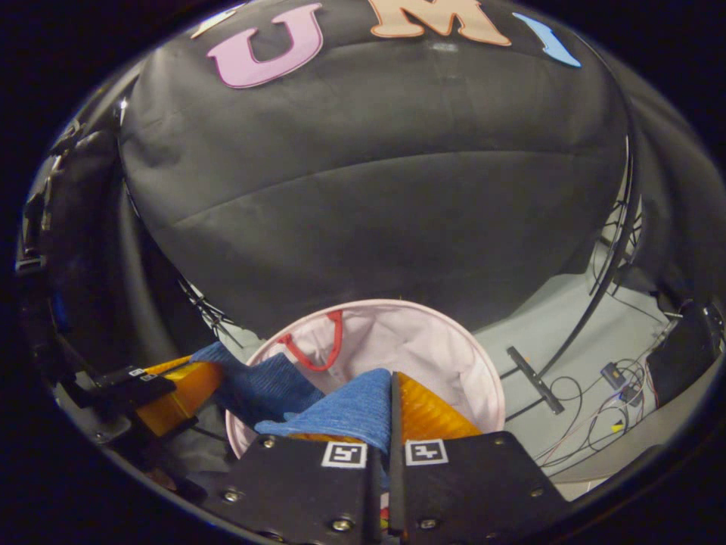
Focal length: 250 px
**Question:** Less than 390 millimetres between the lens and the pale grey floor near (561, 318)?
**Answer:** no

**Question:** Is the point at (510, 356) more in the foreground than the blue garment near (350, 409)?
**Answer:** no

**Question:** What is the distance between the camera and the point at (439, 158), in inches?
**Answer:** 17.2 inches

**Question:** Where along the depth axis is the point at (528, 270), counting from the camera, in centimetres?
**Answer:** 69.4 centimetres

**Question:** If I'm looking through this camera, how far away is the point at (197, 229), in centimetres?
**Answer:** 50.4 centimetres

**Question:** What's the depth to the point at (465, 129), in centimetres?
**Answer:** 38.6 centimetres

